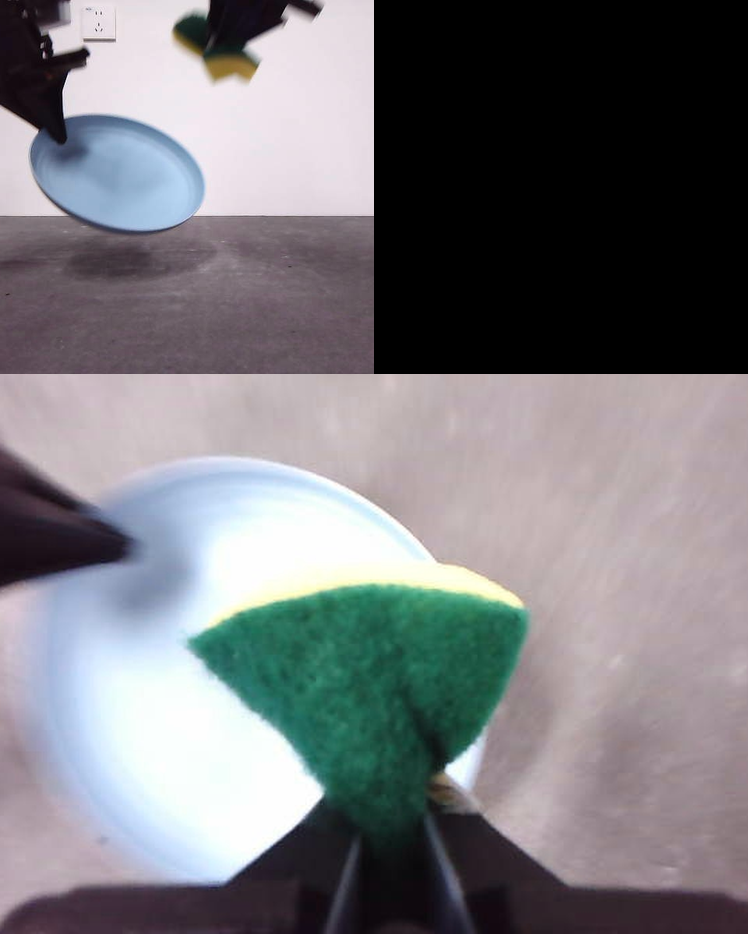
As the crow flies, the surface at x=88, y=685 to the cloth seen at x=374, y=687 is 30.2 centimetres.
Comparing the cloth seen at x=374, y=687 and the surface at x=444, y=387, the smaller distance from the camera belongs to the cloth seen at x=374, y=687.
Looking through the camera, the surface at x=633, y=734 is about 35.5 centimetres away.
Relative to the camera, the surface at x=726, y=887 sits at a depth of 31.1 centimetres.
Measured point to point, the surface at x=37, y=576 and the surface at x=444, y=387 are 38.6 centimetres apart.
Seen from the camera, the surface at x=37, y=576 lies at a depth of 25.0 centimetres.
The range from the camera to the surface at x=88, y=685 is 35.1 centimetres.
